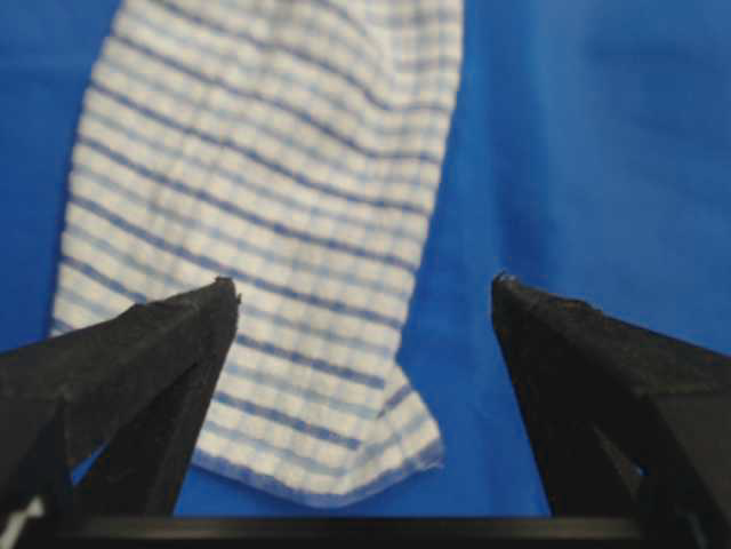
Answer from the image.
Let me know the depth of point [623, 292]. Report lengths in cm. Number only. 35.8
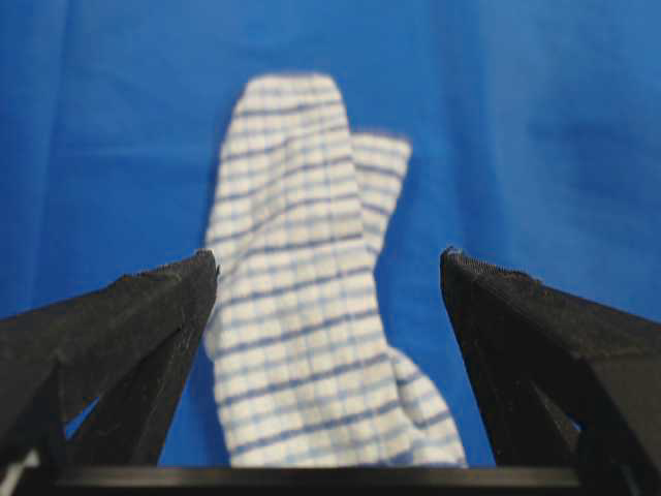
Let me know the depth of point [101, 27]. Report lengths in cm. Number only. 52.5
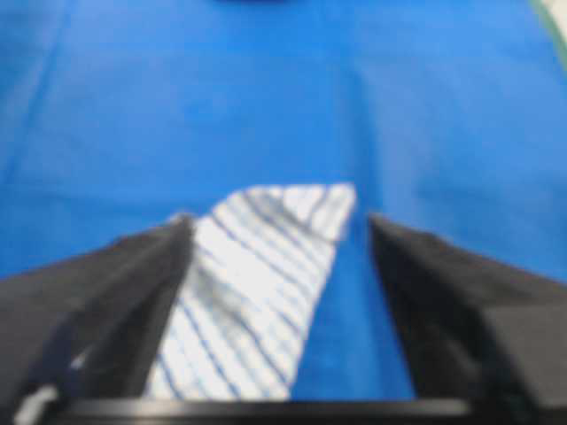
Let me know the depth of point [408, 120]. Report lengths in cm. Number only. 55.7
